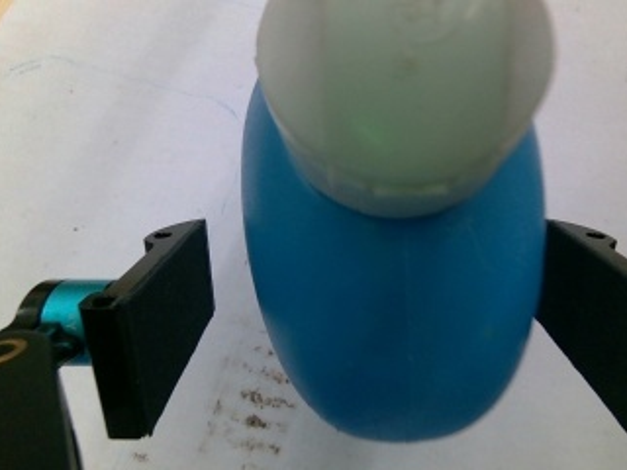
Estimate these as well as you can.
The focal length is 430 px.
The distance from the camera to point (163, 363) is 0.08m.
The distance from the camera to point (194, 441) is 0.22m.
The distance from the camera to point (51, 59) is 0.29m.
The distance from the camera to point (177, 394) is 0.22m.
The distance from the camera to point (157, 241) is 0.10m.
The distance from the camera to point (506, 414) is 0.20m.
